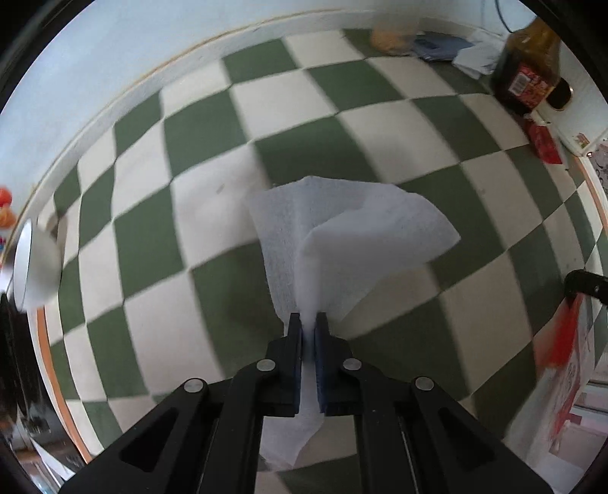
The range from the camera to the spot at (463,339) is five inches.
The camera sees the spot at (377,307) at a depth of five inches.
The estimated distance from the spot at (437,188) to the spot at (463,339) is four inches.
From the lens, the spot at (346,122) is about six inches away.
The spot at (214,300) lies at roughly five inches from the camera.
